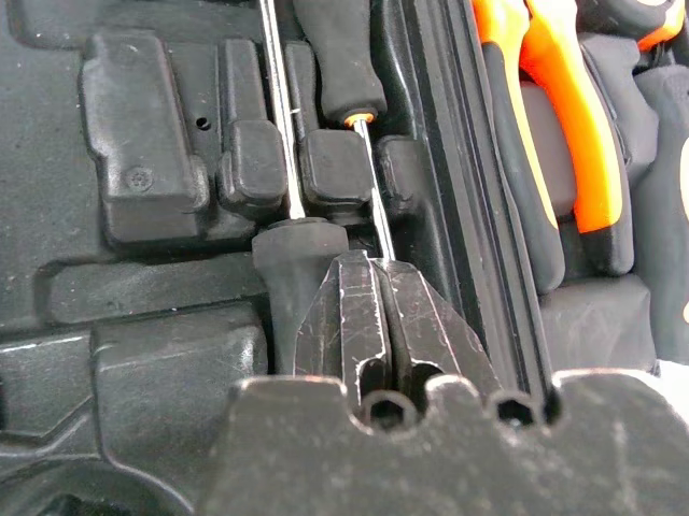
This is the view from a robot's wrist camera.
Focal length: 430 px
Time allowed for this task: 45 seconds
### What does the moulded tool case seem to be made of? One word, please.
Plastic

### Work out how far the black handle at (x=296, y=269) is from the camera's viewpoint. Report lengths in inches. Answer in JSON.
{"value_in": 4.0}

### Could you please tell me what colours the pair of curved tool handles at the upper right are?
The curved handles are orange and black.

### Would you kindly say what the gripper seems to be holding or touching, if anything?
A screwdriver's thin shaft

### camera distance: the surface at (x=626, y=183) less than the surface at (x=233, y=195)? Answer in JSON.
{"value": false}

### how far is the screwdriver shaft at (x=375, y=204) from the surface at (x=293, y=310) in real life
Report lengths in inches. Answer in JSON.
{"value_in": 1.5}

### Could you work out the distance between the surface at (x=416, y=83) and the black handle at (x=296, y=269)? Report lengths in inches. Answer in JSON.
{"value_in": 2.6}

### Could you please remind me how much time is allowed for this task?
45 seconds

